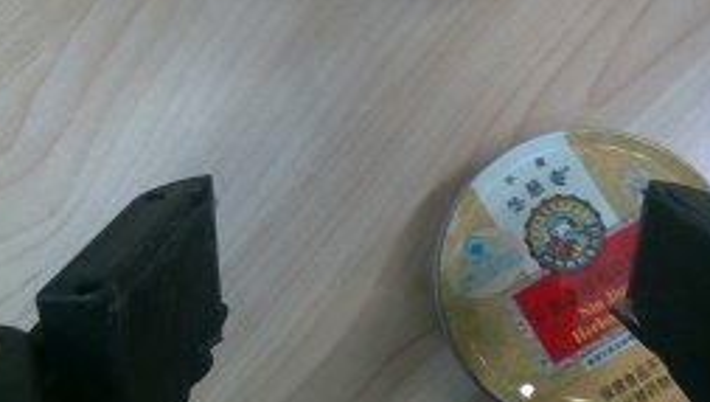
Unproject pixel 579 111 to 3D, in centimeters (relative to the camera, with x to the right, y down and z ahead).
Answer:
(6.2, -2.5, 16.5)

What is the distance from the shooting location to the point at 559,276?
0.452 feet

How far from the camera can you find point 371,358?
0.533 ft

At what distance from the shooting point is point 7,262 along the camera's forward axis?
17.8 cm

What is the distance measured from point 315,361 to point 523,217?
6.7 centimetres

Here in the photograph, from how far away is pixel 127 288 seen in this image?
71 millimetres

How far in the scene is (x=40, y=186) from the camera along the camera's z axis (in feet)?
0.590

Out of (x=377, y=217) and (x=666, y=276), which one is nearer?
(x=666, y=276)

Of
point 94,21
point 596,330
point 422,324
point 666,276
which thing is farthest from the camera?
point 94,21

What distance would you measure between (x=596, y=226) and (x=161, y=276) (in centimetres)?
10.0

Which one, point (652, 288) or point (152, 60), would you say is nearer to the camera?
point (652, 288)

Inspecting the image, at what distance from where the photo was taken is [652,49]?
0.165 meters

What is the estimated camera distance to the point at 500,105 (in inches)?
6.61

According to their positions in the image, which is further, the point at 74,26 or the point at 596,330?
the point at 74,26

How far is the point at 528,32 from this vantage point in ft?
0.557

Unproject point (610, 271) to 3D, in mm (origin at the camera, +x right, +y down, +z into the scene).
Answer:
(58, 16, 137)

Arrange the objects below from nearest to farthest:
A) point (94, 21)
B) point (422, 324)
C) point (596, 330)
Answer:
1. point (596, 330)
2. point (422, 324)
3. point (94, 21)

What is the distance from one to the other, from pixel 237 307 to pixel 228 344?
0.010m

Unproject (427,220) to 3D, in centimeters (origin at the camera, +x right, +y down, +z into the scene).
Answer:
(2.0, 0.5, 16.6)

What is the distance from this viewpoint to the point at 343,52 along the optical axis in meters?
0.175

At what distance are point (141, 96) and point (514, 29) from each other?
11.0cm

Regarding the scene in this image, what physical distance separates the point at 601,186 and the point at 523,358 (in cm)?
4.3

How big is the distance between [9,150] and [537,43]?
0.157m
